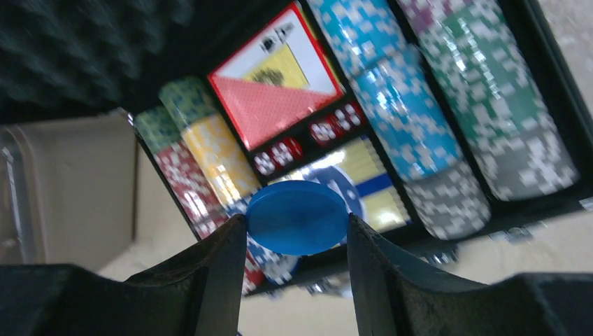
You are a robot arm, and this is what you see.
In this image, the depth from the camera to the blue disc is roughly 0.14 metres.
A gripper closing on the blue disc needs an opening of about 0.05 metres.
